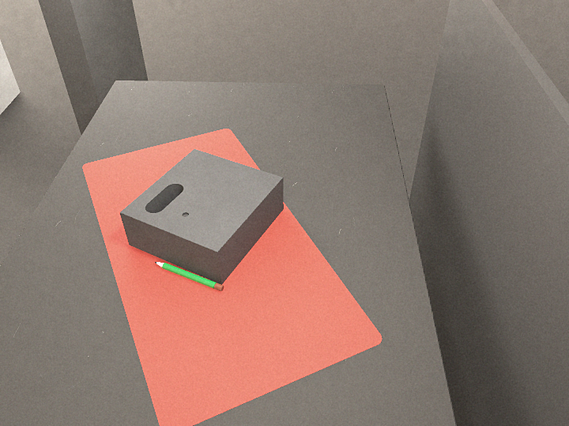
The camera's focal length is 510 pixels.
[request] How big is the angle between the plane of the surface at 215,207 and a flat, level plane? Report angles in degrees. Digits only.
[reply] 0
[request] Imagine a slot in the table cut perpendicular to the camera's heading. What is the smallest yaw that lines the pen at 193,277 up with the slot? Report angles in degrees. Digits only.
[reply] 26
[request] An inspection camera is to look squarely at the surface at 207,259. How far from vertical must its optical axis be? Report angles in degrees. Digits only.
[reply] 90
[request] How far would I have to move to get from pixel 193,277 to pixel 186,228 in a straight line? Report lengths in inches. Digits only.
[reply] 3
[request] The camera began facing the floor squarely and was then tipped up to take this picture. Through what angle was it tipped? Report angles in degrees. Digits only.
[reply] 48
